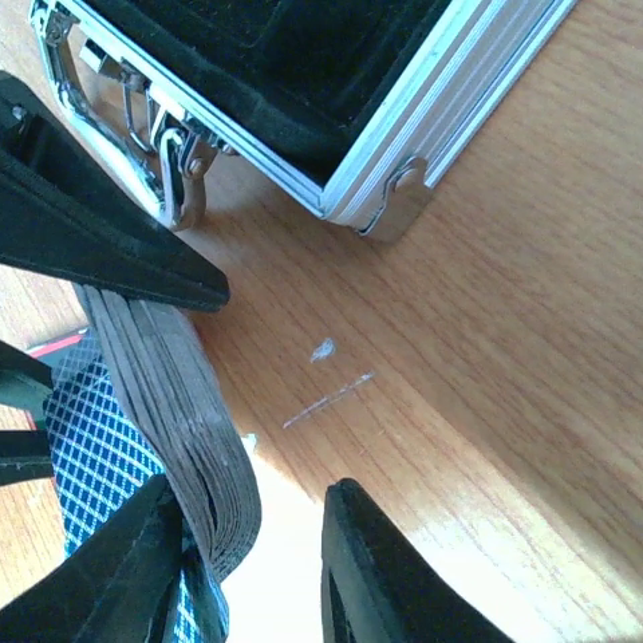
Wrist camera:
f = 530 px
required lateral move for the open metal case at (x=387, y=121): Right
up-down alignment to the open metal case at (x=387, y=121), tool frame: Up 6.1 cm
